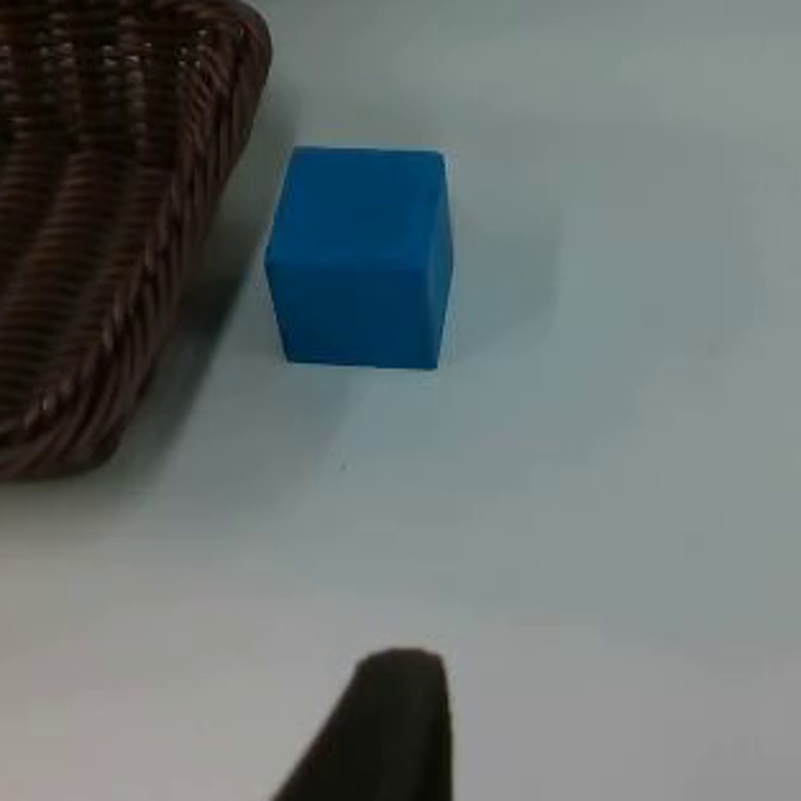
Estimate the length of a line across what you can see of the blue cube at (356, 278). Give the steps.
Real size ≈ 6.8 cm
Endpoints: (354, 365), (359, 150)
Apparent size = sqrt((359 - 354)^2 + (365 - 150)^2) = 215 px
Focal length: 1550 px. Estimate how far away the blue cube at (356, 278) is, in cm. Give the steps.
Depth = focal length * real size / apparent size = 1550 * 6.8 / 215 = 49.0 cm
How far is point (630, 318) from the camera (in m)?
0.505
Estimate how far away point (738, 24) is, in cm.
59.4
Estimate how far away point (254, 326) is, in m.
0.510
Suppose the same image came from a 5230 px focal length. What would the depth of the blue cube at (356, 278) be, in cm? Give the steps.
Depth = focal length * real size / apparent size = 5230 * 6.8 / 215 = 165.4 cm
